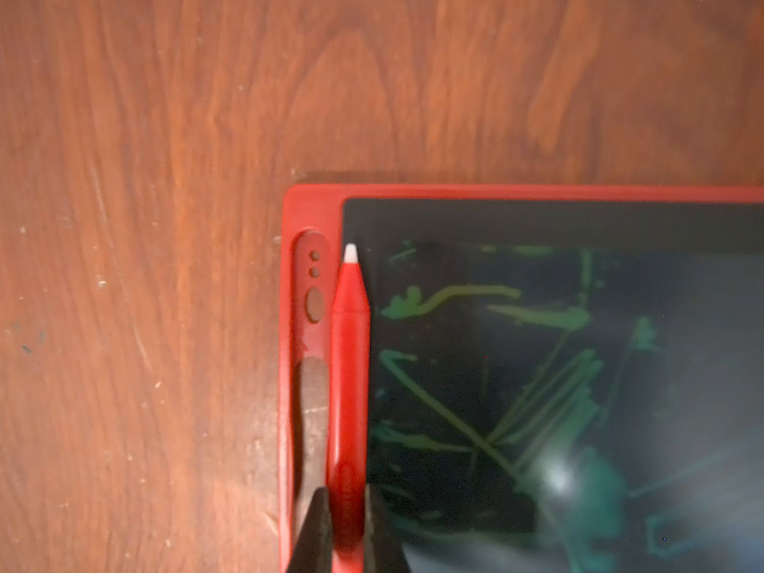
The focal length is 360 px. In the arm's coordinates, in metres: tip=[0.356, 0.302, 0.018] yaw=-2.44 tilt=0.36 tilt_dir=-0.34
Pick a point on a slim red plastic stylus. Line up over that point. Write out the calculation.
Slim red plastic stylus: pixel (348, 368)
Going straight down, the gripper lands at: (353, 510)
Offset right in the picture ≈ -0.001 m
Offset up in the picture ≈ 0.038 m
Picture right, in the arm's axes = (cos(yaw), sin(yaw)) = (cos(-2.44), sin(-2.44)) = (-0.764, -0.645)
Picture up, in the arm's axes = (-sin(yaw), cos(yaw)) = (0.645, -0.764)
Move = offset right · picture right + offset up · picture up = -0.001 · (-0.764, -0.645) + 0.038 · (0.645, -0.764) = (0.025, -0.028) m
Goal = tip + move = (0.356, 0.302) + (0.025, -0.028) = (0.381, 0.274) m
Distance to move = √(0.025² + (-0.028)²) = 0.038 m
Lined up before moving (within 0.02 m)? 0.038 ≥ 0.02, so no
